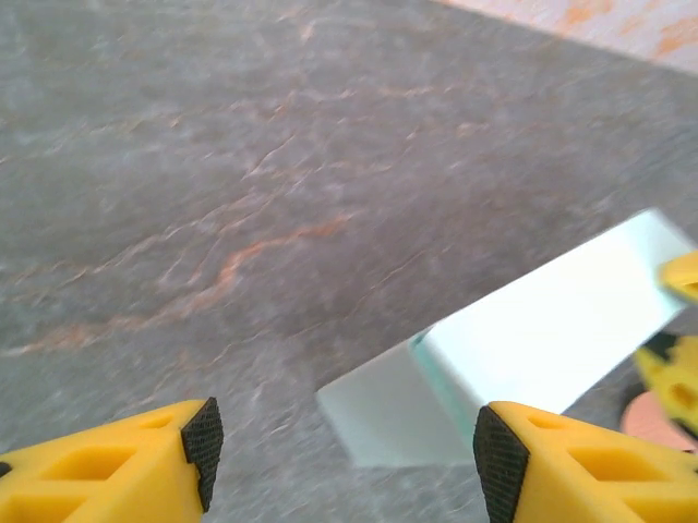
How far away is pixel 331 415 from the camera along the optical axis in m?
0.209

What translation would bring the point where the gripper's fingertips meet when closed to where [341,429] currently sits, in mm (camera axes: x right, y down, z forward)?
(-2, 46, 112)

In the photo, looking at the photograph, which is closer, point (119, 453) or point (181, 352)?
point (119, 453)

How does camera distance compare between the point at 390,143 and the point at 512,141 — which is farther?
the point at 512,141

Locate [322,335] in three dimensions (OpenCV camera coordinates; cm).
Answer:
(-1.1, 3.8, 22.7)

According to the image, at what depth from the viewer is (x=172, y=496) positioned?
70 mm

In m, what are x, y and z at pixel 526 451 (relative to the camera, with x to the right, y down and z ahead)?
(0.030, 0.031, 0.070)

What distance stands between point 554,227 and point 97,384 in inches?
12.35

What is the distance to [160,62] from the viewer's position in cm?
26.1

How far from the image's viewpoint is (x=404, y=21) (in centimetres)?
36.6

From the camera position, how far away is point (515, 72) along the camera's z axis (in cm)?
39.5

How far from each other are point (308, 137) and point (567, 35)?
1.187 feet

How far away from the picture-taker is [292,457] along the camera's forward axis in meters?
0.198

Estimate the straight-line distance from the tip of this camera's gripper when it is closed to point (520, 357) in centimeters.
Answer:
6.8

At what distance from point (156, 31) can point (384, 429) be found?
271mm

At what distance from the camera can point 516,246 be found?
11.96 inches

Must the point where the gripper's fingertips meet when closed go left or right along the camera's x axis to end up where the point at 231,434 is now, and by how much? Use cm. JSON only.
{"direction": "left", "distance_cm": 5.2}

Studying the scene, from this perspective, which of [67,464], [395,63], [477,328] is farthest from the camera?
[395,63]

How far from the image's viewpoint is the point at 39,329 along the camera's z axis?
0.183 metres

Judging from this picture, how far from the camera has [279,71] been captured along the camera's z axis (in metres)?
0.292

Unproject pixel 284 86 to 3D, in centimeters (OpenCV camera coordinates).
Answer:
(-4.0, -11.9, 28.8)

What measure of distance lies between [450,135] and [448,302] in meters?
0.138

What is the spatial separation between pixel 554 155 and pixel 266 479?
0.335m

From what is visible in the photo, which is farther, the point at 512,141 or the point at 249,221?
the point at 512,141

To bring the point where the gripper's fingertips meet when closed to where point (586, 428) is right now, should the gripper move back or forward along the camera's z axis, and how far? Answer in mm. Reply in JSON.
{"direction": "back", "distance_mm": 18}

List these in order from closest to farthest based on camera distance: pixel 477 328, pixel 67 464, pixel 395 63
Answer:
pixel 67 464 < pixel 477 328 < pixel 395 63

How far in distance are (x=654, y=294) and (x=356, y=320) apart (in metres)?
0.136
